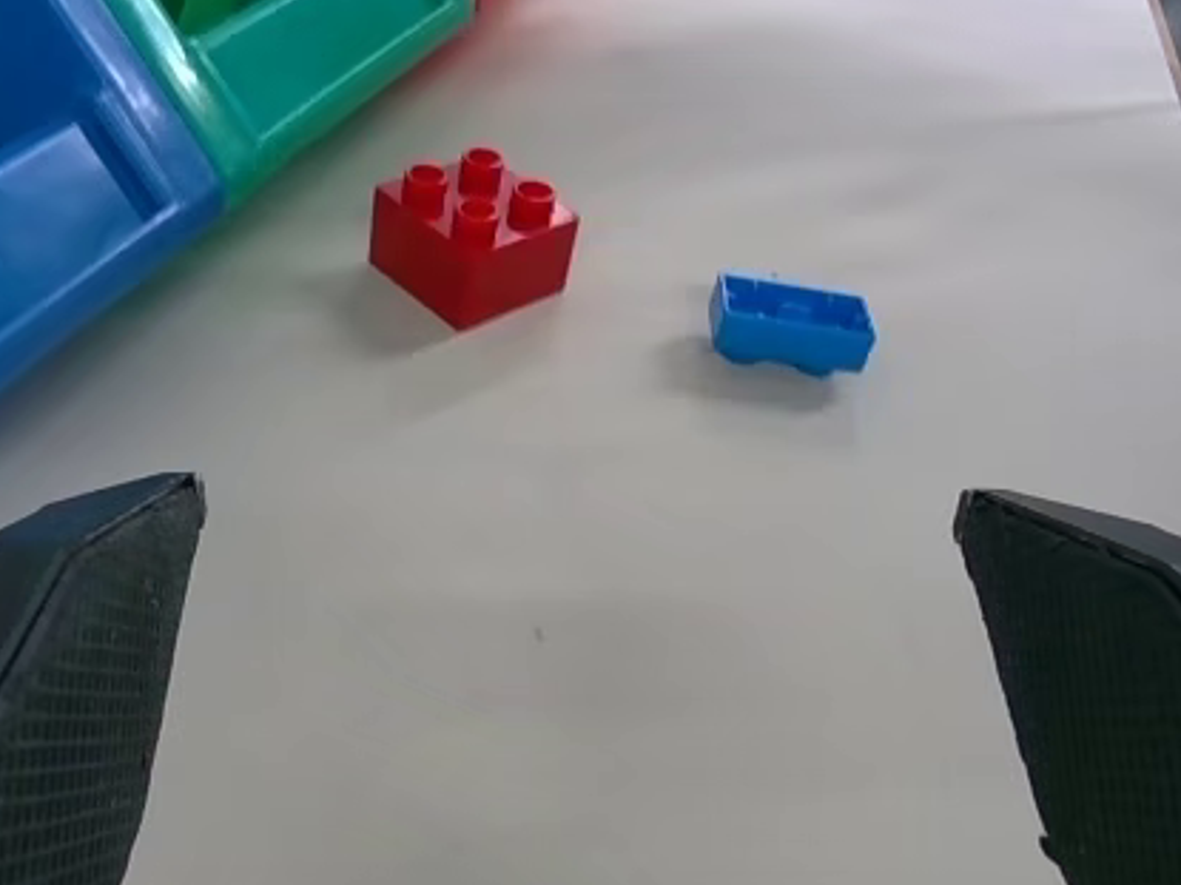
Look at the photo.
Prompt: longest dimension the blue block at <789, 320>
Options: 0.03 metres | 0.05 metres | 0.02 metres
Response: 0.03 metres

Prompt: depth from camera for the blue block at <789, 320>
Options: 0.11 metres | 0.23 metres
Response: 0.23 metres

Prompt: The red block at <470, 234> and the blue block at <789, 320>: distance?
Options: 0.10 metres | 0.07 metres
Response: 0.07 metres

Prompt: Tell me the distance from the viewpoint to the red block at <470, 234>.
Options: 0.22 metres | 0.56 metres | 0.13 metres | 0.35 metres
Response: 0.22 metres

